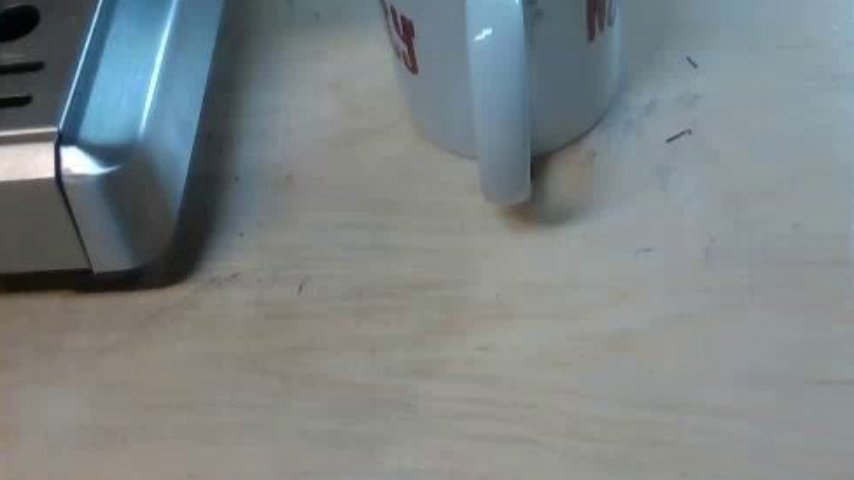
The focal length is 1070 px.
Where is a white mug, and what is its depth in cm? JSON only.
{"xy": [508, 27], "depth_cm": 29.7}
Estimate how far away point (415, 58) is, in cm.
35.3
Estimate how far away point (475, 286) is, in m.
0.348
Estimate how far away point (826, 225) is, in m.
0.343
